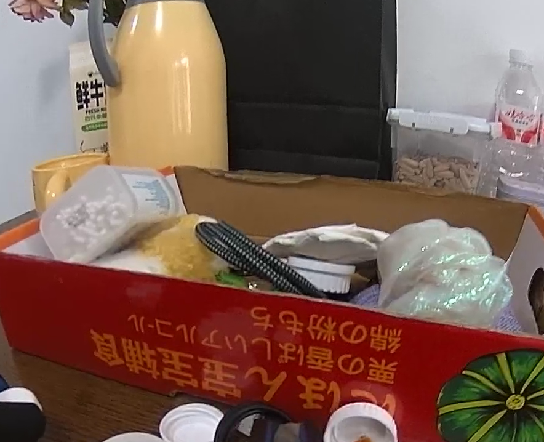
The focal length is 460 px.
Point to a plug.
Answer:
(250, 418)

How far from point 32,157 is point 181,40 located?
625mm

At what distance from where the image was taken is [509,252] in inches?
13.52

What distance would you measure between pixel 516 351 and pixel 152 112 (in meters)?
0.417

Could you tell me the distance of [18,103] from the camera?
886 millimetres

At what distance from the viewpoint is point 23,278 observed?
224 millimetres

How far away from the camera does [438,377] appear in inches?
6.12

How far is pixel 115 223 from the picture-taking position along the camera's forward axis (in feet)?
0.824

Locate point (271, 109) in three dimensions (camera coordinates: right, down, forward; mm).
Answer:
(-2, -142, 568)

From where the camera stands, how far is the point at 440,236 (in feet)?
0.629

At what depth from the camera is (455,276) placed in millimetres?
176

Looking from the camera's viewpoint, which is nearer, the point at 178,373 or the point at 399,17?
the point at 178,373

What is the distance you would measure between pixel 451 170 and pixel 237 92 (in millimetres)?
285

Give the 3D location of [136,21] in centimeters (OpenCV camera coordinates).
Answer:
(-14.4, -22.2, 44.9)

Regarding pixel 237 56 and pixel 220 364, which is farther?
pixel 237 56

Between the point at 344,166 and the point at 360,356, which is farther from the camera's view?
the point at 344,166

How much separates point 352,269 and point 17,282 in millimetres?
193

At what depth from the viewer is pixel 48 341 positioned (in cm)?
23.5
